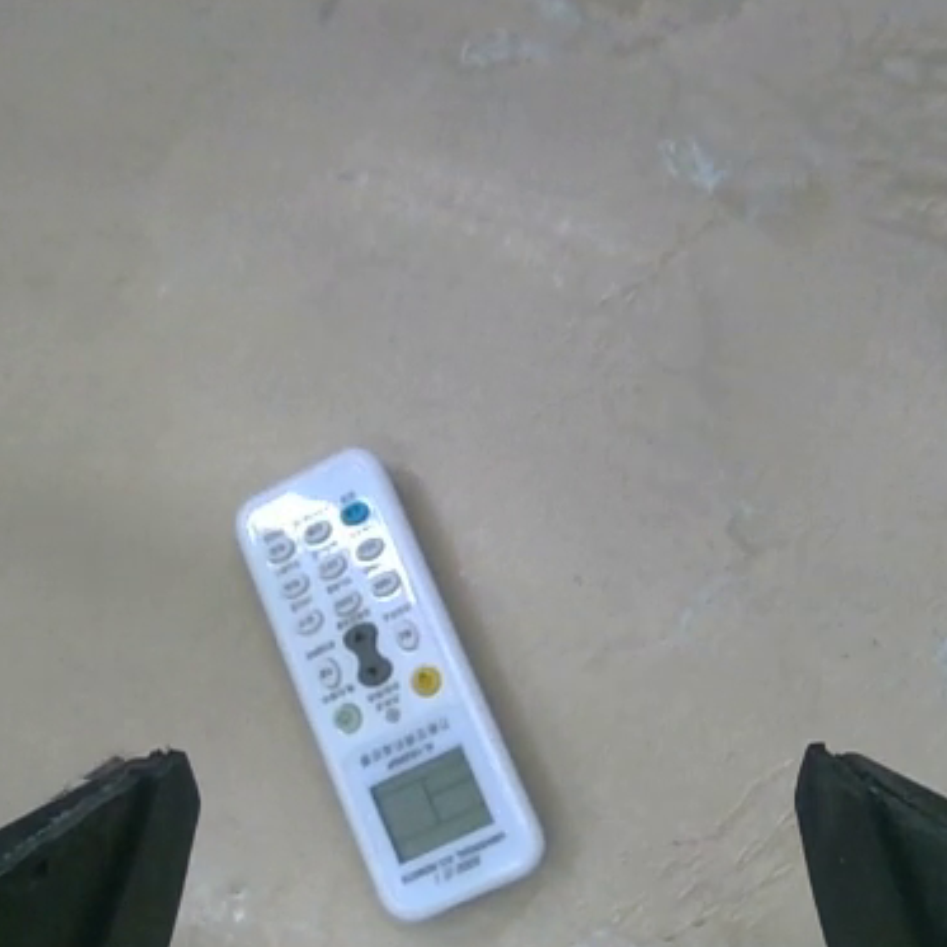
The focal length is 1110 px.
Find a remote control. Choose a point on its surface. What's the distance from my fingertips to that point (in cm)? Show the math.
Where the fingertips would meet: at (496, 746), depth ≈ 14.8 cm
Remote control: at (425, 783), depth ≈ 30.3 cm
Ahead = object depth − fingertip depth = 30.3 − 14.8 = 15.5 cm
Right of the fingertips ≈ -2.2 cm
Down from the fingertips ≈ 3.7 cm
Total distance = √(ahead² + right² + down²) = √(15.5² + (-2.2)² + 3.7²) = 16.1 cm
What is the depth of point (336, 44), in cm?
36.9
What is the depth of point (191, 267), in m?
0.367
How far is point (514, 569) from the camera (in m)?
0.329
